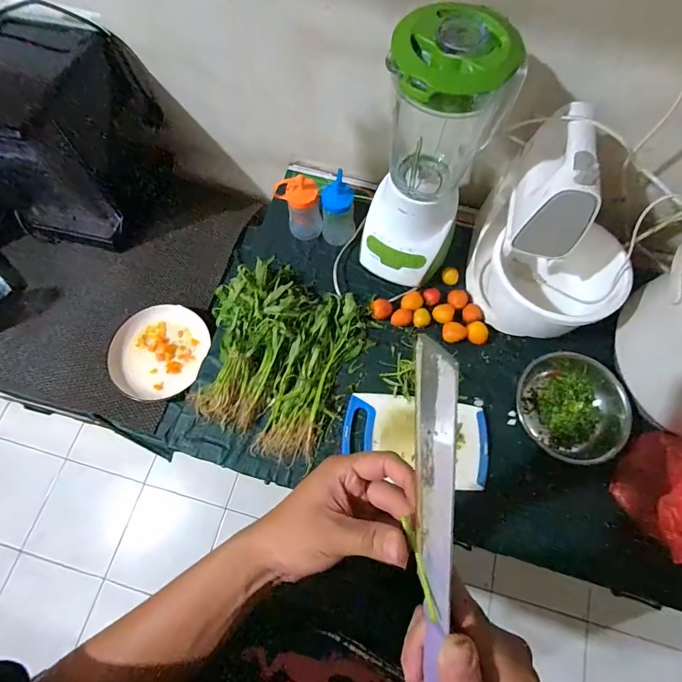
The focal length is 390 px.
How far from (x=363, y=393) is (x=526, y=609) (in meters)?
1.081

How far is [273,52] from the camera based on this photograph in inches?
28.83

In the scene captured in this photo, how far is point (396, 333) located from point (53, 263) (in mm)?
802

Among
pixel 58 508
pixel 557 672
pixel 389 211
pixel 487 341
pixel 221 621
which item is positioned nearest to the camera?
pixel 221 621

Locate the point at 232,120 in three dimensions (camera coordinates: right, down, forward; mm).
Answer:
(-225, -460, 817)

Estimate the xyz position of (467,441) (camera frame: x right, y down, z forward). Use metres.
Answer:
(0.215, 0.170, 0.664)

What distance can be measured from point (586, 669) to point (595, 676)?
0.028m

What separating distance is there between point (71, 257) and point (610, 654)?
1.889 metres

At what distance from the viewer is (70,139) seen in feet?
2.569

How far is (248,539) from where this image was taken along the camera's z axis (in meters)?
0.296

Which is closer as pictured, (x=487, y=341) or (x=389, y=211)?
(x=389, y=211)

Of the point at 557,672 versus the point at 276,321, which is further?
the point at 557,672

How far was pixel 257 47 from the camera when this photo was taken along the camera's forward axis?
72.5 centimetres

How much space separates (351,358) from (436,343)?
16.0 cm

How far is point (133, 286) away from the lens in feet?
3.200

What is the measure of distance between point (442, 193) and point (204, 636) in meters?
0.626

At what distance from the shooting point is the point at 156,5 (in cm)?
66.3

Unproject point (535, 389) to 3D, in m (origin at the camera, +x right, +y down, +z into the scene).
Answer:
(0.352, 0.087, 0.708)

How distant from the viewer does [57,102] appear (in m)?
0.737

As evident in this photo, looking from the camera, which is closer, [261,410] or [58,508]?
[261,410]

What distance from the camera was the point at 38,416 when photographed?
1.446 m

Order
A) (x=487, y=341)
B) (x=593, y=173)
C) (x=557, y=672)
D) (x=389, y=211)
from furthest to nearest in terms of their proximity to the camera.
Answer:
(x=557, y=672), (x=487, y=341), (x=389, y=211), (x=593, y=173)

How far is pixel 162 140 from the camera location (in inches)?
34.94
